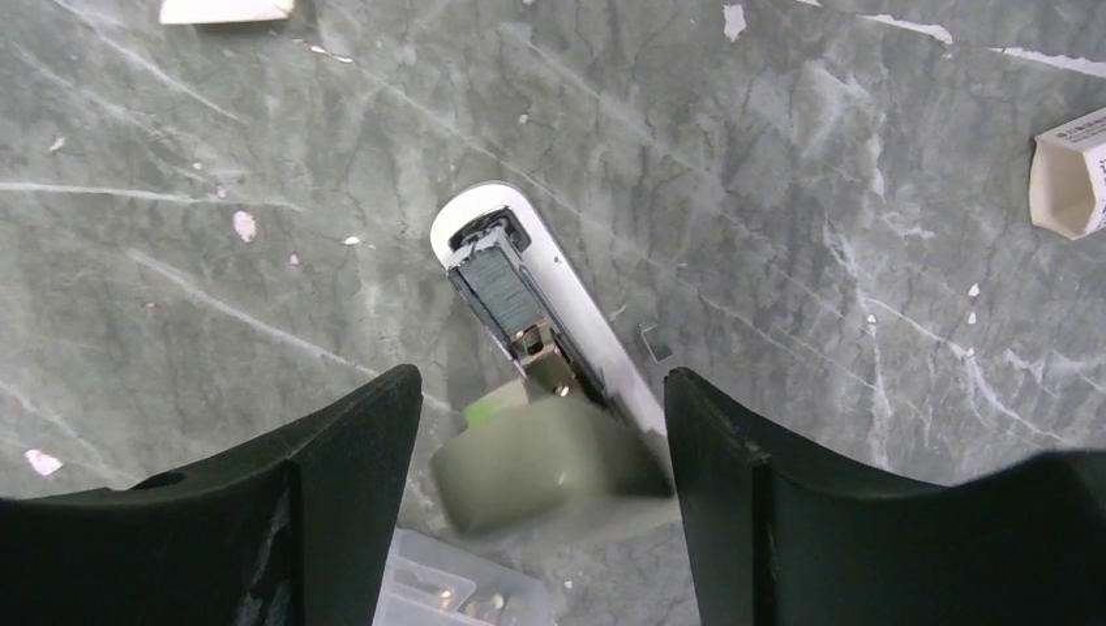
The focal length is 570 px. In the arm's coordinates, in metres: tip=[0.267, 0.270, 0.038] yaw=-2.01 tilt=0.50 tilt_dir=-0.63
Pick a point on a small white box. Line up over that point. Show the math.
Small white box: at (1070, 157)
Going straight down, the gripper lands at: (535, 334)
Offset right in the image ≈ 0.149 m
Offset up in the image ≈ 0.054 m
Image right, in the arm's axes = (cos(yaw), sin(yaw)) = (cos(-2.01), sin(-2.01)) = (-0.425, -0.905)
Image up, in the arm's axes = (-sin(yaw), cos(yaw)) = (0.905, -0.425)
Move = offset right × image right + offset up × image up = 0.149 × (-0.425, -0.905) + 0.054 × (0.905, -0.425) = (-0.014, -0.158) m
New position = tip + move = (0.267, 0.270) + (-0.014, -0.158) = (0.253, 0.112) m
Distance to move = √((-0.014)² + (-0.158)²) = 0.159 m
Lined up already (within 0.02 m)? 0.159 ≥ 0.02, so no
